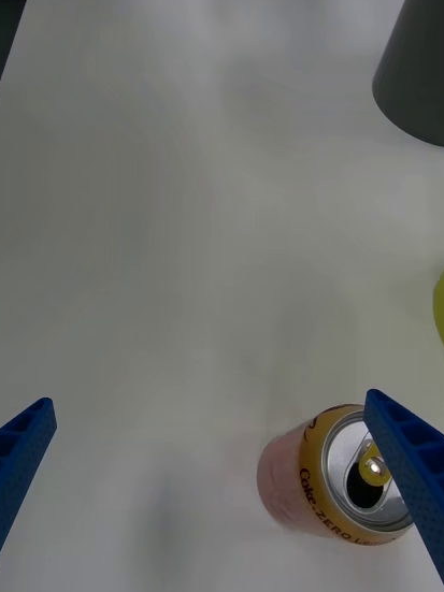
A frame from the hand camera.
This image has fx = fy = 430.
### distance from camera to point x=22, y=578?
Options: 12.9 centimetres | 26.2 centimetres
26.2 centimetres

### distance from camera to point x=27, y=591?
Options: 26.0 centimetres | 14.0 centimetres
26.0 centimetres

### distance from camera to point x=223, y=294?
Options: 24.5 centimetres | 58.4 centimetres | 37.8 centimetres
37.8 centimetres

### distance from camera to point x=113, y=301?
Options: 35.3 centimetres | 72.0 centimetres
35.3 centimetres

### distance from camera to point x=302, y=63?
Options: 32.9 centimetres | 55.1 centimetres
55.1 centimetres

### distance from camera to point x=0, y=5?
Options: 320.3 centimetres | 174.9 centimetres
174.9 centimetres

